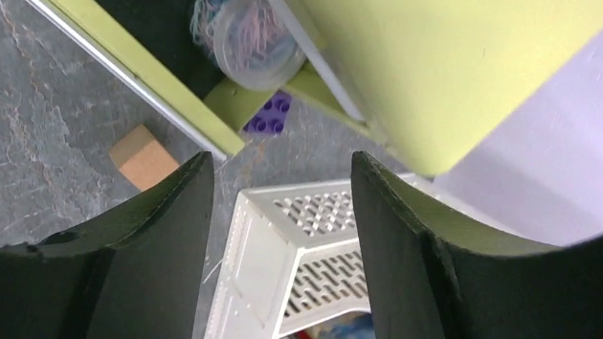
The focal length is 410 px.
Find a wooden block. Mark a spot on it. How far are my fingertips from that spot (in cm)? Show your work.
Where the fingertips would meet: pixel (282, 160), depth ≈ 15.0 cm
Wooden block: pixel (144, 160), depth ≈ 26.8 cm
Forward = object depth - fingertip depth = 26.8 - 15.0 = 11.8 cm
Right of the fingertips ≈ -9.1 cm
Down from the fingertips ≈ 1.4 cm
Distance = sqrt(forward^2 + right^2 + down^2) = sqrt(11.8^2 + (-9.1)^2 + 1.4^2) = 15.0 cm
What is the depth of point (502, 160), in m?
0.52
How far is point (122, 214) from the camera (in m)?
0.09
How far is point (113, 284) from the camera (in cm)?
6.3
